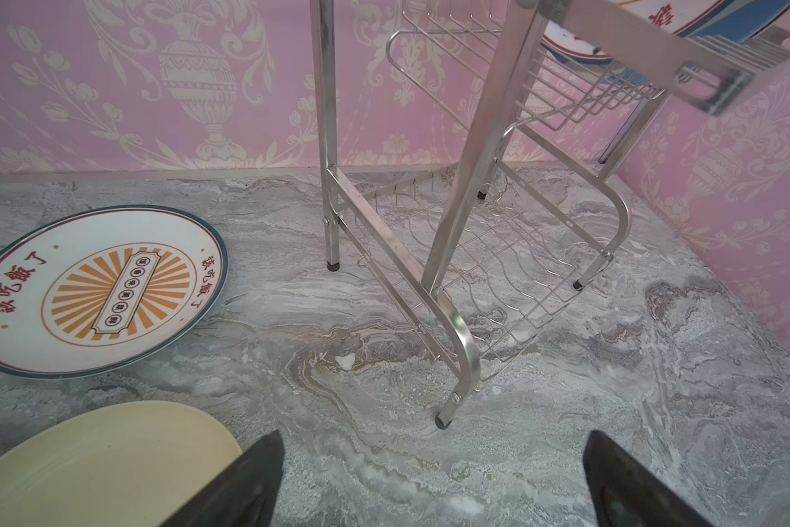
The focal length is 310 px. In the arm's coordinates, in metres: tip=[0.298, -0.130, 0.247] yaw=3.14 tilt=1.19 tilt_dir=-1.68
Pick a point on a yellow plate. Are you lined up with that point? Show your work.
Yellow plate: at (97, 478)
Spot straight below the gripper: (366, 515)
Error right in the image ~ -0.213 m
Error up in the image ~ 0.019 m
Image right, in the arm's axes = (cos(yaw), sin(yaw)) = (cos(3.14), sin(3.14)) = (-1.000, 0.002)
Image up, in the arm's axes = (-sin(yaw), cos(yaw)) = (-0.002, -1.000)
Move = error right * image right + error up * image up = -0.213 * (-1.000, 0.002) + 0.019 * (-0.002, -1.000) = (0.213, -0.019) m
Target = tip + move = (0.298, -0.130) + (0.213, -0.019) = (0.511, -0.149) m
Distance to move = sqrt(0.213**2 + (-0.019)**2) = 0.214 m
Lined up (within 0.02 m)? 0.214 >= 0.02, so no
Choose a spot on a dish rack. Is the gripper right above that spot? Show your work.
Dish rack: at (481, 260)
Spot straight below the gripper: (366, 515)
Error right in the image ~ 0.140 m
Error up in the image ~ 0.309 m
Image right, in the arm's axes = (cos(yaw), sin(yaw)) = (cos(3.14), sin(3.14)) = (-1.000, 0.002)
Image up, in the arm's axes = (-sin(yaw), cos(yaw)) = (-0.002, -1.000)
Move = error right * image right + error up * image up = 0.140 * (-1.000, 0.002) + 0.309 * (-0.002, -1.000) = (-0.141, -0.309) m
Target = tip + move = (0.298, -0.130) + (-0.141, -0.309) = (0.157, -0.439) m
Distance to move = sqrt((-0.141)**2 + (-0.309)**2) = 0.340 m
Lined up (within 0.02 m)? 0.340 >= 0.02, so no
